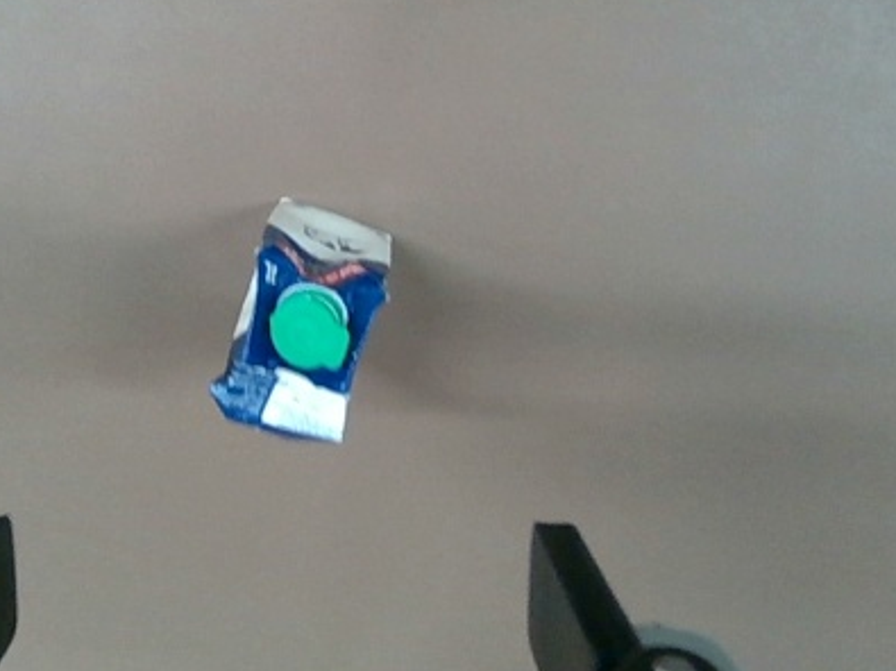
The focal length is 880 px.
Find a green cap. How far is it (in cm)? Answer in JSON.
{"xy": [311, 318], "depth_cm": 36.9}
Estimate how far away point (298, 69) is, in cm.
54.8
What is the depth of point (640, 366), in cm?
56.1
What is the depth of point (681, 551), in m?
0.575
